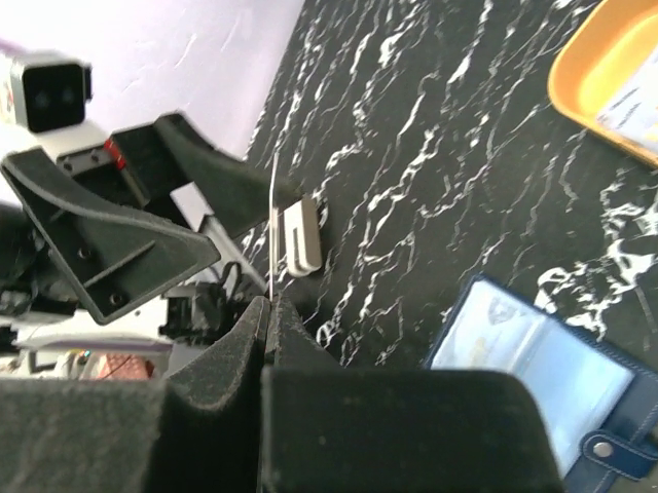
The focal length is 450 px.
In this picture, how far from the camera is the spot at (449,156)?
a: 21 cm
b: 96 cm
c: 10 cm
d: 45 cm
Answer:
d
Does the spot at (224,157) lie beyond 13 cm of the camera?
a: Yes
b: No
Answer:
a
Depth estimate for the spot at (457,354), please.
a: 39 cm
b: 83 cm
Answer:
a
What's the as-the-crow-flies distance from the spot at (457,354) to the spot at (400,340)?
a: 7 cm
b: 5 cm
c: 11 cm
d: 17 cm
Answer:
a
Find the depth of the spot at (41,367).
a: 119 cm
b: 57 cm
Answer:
a
